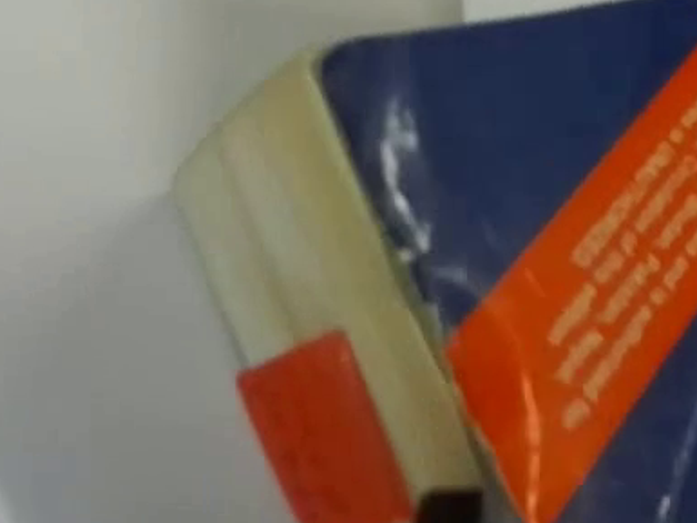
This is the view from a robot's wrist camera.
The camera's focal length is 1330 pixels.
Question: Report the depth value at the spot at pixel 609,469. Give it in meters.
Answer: 0.165 m.

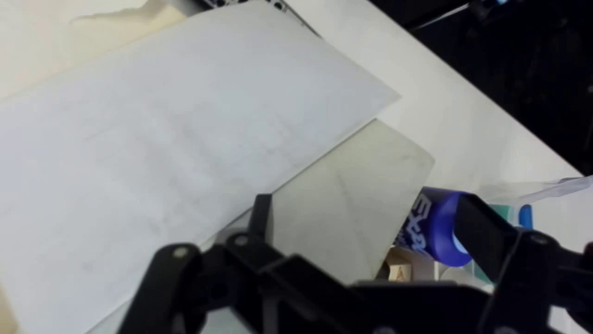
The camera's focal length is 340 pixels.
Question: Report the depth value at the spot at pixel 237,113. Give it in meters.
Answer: 0.202 m.

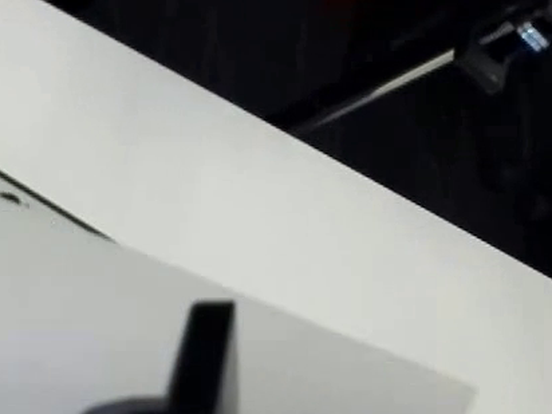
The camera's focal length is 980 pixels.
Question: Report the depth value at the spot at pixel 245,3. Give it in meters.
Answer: 1.451 m.

